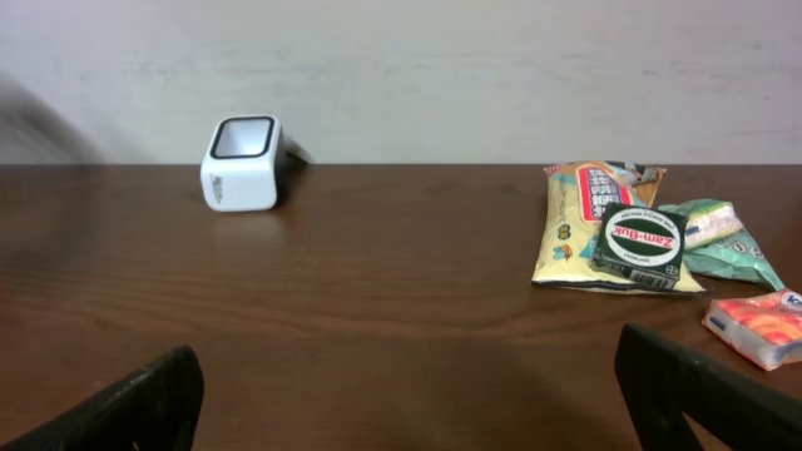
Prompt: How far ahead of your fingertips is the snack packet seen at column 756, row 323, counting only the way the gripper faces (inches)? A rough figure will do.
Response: 6 in

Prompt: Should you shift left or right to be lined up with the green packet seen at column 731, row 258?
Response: Right

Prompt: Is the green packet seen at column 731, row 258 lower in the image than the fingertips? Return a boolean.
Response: False

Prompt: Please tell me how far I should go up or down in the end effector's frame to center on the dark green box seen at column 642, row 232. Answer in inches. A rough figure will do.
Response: Down by 3 in

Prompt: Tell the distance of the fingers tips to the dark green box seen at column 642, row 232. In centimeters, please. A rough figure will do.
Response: 32 cm

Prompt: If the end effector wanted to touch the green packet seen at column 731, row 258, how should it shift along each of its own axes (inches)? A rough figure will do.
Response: Right by 11 in, down by 4 in and forward by 9 in

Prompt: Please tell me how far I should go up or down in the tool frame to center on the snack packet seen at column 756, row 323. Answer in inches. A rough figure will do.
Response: Down by 4 in

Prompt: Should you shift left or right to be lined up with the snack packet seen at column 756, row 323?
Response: Right

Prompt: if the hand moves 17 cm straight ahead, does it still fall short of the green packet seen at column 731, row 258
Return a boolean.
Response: True

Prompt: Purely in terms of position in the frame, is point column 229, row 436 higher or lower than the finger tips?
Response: Lower

